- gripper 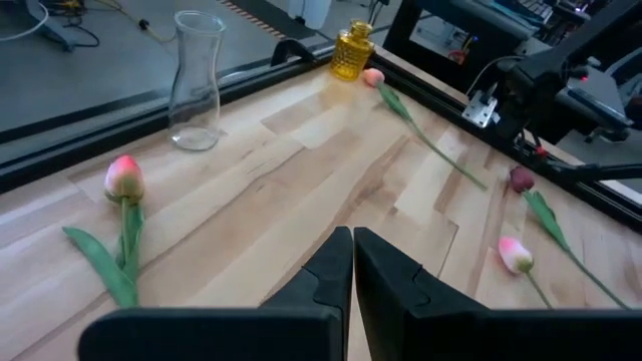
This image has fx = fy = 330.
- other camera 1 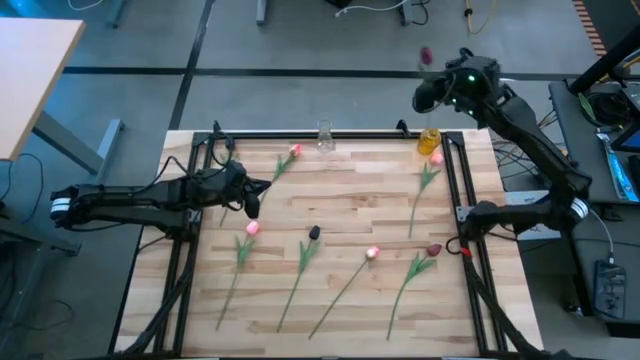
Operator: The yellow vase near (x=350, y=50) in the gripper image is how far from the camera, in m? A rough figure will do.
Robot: ~0.6 m
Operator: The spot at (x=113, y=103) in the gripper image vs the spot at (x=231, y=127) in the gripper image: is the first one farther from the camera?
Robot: Yes
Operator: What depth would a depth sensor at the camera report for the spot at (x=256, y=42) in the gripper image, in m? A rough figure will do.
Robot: ~2.6 m
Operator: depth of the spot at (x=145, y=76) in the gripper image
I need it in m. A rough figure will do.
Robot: ~1.8 m
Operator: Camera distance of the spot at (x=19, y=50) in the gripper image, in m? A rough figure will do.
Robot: ~1.7 m
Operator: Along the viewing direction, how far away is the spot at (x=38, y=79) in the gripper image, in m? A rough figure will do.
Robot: ~1.6 m
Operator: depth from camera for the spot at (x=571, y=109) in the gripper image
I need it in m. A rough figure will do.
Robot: ~0.8 m
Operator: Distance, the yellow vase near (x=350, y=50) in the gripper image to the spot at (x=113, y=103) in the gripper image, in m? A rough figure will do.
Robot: ~1.5 m
